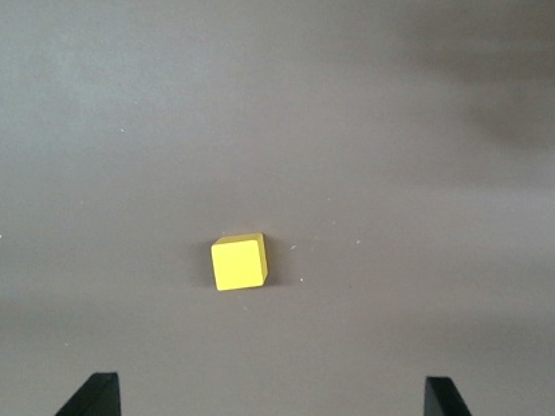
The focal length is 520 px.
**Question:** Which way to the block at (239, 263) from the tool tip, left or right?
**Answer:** The block at (239, 263)? left.

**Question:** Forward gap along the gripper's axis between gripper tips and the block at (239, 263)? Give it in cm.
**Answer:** 37.1 cm ahead.

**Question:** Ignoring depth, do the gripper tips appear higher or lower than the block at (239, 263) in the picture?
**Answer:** In the picture, the gripper tips appear lower than the block at (239, 263).

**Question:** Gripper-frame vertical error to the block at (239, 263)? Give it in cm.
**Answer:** You'd move 4.8 cm down.

